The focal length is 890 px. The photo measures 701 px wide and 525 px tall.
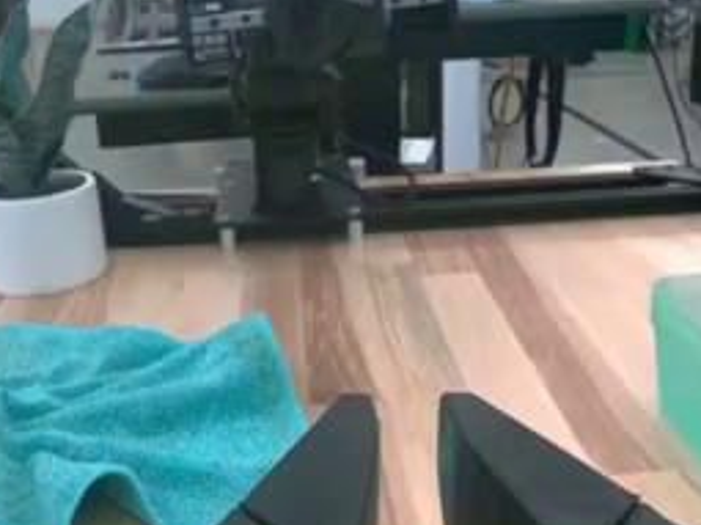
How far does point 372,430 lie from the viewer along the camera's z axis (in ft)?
0.308

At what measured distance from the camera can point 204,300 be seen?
24.52 inches

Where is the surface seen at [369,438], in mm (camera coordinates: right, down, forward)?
(2, 18, 90)

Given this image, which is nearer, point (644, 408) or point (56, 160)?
point (644, 408)

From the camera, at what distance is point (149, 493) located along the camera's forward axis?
1.282 ft

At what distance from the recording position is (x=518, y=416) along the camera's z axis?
45.7 cm

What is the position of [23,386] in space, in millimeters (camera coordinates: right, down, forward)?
(-168, 63, 448)

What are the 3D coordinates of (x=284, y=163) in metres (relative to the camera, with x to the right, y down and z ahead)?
(-0.056, -0.082, 0.739)

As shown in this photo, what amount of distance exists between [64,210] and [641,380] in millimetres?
414

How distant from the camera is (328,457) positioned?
84 mm

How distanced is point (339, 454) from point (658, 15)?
3.923ft

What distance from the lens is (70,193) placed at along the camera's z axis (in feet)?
2.136

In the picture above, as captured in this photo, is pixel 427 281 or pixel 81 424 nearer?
pixel 81 424

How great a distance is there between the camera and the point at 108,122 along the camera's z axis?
2.945 ft

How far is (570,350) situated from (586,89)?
4.459m

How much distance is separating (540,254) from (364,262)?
13.5 centimetres

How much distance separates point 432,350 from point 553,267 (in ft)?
0.540

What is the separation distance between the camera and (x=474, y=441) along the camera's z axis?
89 millimetres

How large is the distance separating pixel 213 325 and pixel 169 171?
1.369 feet

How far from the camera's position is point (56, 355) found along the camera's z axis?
48.5cm

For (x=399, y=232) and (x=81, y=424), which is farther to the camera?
(x=399, y=232)
